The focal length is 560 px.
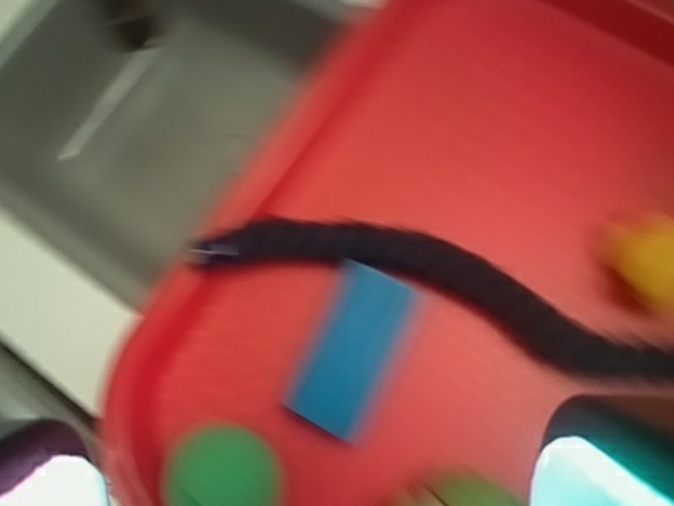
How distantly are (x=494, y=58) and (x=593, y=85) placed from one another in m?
0.044

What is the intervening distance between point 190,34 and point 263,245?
0.413 ft

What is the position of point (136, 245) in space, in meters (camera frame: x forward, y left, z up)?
(0.250, 0.091, 0.004)

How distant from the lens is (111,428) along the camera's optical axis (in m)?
0.207

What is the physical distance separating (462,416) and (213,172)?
15.2 cm

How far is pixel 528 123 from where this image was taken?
9.63 inches

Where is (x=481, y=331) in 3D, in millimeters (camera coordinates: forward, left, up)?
(222, -56, -31)

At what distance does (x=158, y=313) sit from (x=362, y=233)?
0.088 m

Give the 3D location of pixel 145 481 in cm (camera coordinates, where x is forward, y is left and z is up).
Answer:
(20.3, 7.2, -8.6)

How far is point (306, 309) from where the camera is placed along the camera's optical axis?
22.8 cm

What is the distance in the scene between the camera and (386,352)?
0.210 meters

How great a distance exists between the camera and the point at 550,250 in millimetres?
229

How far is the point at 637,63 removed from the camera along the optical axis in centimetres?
24.9

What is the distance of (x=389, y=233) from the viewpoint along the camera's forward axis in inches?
8.95

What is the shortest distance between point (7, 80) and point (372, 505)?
0.270 m

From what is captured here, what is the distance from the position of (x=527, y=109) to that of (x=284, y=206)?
0.371 feet

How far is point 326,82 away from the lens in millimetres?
246

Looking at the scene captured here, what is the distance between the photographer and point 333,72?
247 millimetres
